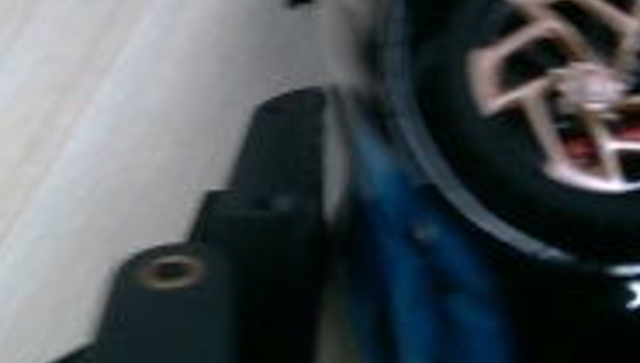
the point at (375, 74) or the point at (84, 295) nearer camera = The point at (375, 74).
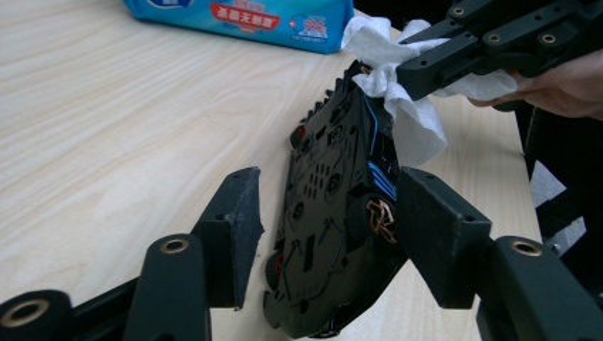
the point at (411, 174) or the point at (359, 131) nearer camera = The point at (411, 174).
